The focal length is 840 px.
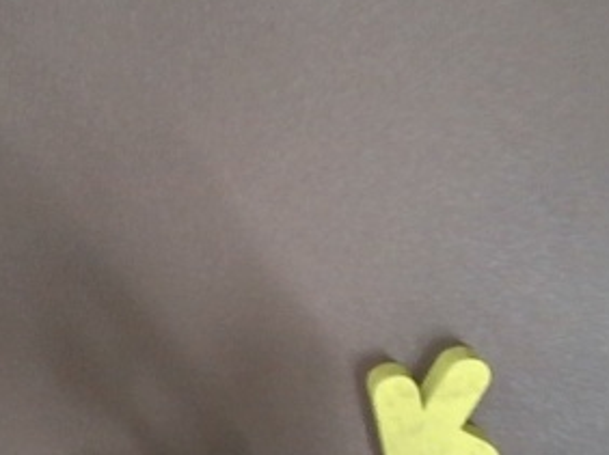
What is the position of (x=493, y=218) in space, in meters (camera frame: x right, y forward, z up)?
(0.034, 0.164, 0.001)

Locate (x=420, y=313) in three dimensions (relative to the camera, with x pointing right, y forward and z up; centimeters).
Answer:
(2.2, 16.5, -1.7)

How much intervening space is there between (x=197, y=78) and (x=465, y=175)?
0.172ft

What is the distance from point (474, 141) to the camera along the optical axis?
16.2 centimetres

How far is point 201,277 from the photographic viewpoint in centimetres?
16.2

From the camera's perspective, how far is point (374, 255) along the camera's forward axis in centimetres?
16.3

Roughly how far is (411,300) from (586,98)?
0.155ft

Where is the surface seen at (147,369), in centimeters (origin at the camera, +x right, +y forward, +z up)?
(-3.1, 16.4, -2.8)

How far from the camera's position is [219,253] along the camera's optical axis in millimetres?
161

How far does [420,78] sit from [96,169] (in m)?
0.062

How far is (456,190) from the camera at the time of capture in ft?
0.534

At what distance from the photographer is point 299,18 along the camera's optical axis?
157 millimetres

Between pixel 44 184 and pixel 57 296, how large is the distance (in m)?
0.022

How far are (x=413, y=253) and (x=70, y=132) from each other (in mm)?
69

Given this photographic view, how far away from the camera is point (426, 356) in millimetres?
167

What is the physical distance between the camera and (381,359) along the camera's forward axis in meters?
0.166

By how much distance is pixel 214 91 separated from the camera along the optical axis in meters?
0.157

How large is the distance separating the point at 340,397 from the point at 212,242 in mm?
40
